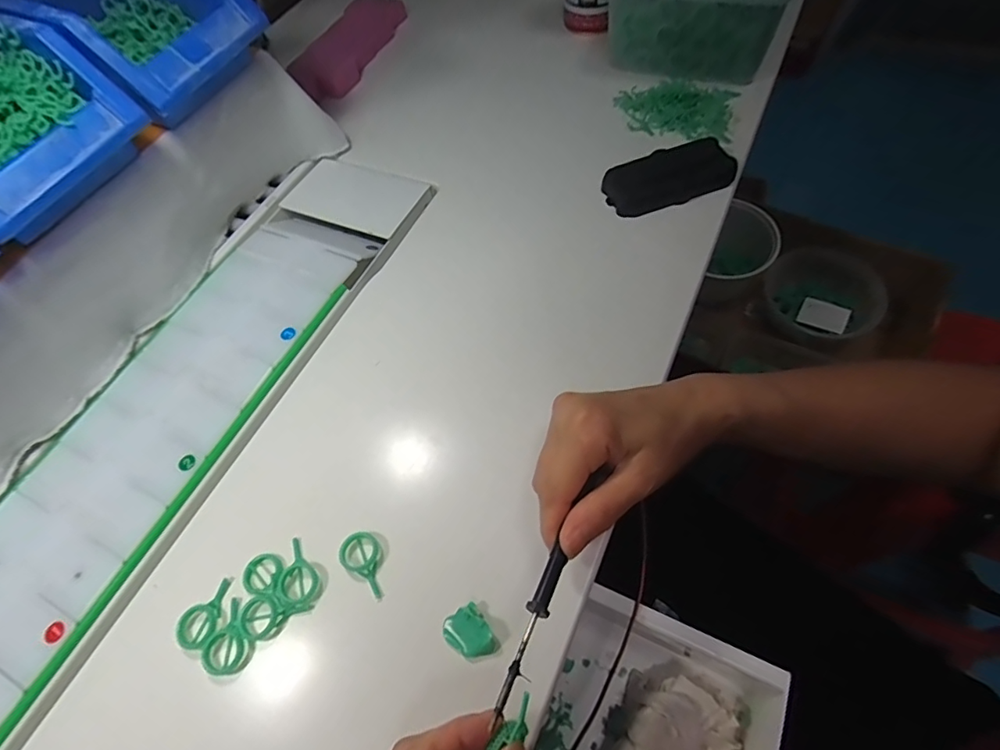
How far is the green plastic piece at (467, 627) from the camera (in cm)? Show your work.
Edge pixels: (458, 608), (489, 655)
Physical size ≈ 3.2 cm
Size in pixels = sqrt((489 - 458)^2 + (655 - 608)^2) = 56 px
Focal length ≈ 500 px
Depth = focal length * physical size / size in pixels = 500 * 3.2 / 56 = 28.6 cm
